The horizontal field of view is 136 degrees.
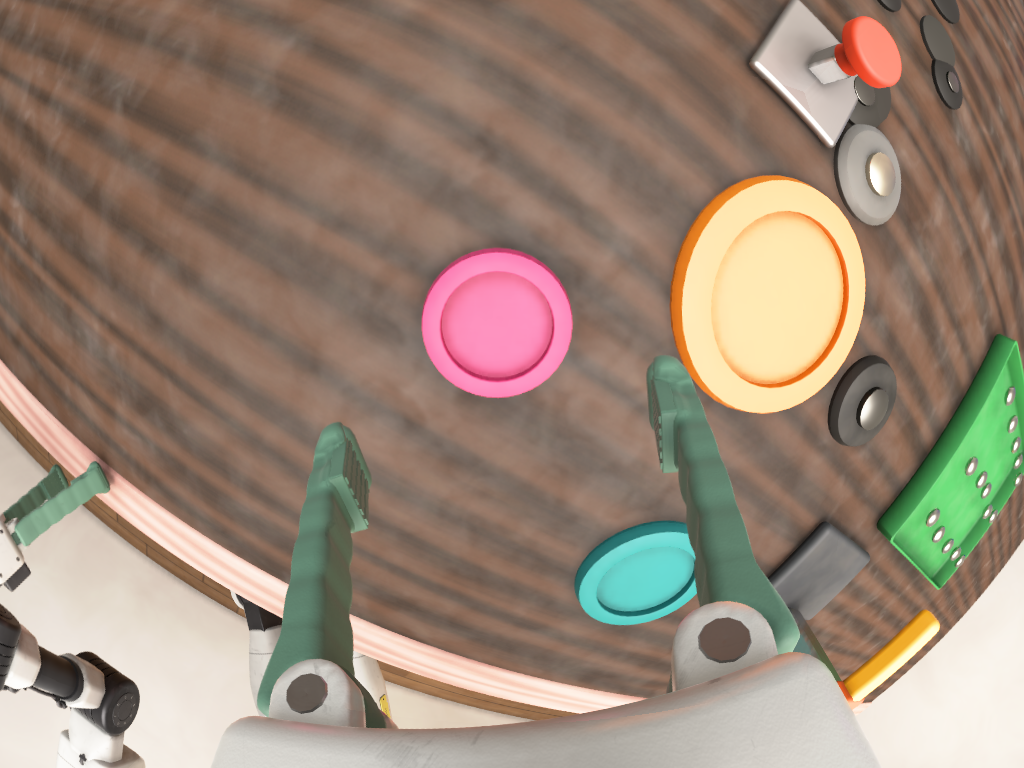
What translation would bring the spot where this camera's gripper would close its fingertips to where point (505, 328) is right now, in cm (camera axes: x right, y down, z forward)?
(0.0, -5.1, 9.2)

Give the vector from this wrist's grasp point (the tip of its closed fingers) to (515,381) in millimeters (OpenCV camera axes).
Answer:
(6, -18, 98)

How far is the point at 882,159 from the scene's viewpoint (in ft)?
0.69

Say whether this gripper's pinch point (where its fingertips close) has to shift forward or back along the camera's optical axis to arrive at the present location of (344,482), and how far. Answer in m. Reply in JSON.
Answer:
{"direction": "back", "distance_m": 0.037}

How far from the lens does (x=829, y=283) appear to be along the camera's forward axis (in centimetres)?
26.0

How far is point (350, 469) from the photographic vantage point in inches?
5.98

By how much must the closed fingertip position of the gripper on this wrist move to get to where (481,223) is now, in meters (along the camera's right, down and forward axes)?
(-0.014, -0.114, 0.074)

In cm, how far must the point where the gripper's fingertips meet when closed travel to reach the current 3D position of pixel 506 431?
12.8

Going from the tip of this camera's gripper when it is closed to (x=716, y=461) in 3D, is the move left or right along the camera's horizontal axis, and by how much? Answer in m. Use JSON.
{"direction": "right", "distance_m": 0.060}

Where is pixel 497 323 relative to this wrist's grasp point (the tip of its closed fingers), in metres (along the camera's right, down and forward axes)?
(-0.005, -0.054, 0.090)

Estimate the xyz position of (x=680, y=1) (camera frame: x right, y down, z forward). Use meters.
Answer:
(0.112, -0.254, 0.191)

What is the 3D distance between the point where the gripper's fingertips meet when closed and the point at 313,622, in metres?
0.11

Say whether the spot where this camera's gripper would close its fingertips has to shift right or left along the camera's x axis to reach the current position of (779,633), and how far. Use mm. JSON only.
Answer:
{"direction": "right", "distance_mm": 52}

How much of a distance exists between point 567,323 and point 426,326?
0.09 meters

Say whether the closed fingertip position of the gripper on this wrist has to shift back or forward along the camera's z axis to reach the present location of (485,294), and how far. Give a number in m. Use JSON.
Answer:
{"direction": "forward", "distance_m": 0.083}

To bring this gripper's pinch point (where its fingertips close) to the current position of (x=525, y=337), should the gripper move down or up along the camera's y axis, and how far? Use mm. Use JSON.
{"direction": "up", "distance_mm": 46}

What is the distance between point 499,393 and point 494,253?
8.8 centimetres

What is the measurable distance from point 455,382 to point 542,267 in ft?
0.30

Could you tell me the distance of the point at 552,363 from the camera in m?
0.27

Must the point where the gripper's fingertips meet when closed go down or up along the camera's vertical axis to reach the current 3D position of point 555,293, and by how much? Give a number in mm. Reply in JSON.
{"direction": "up", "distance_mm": 71}
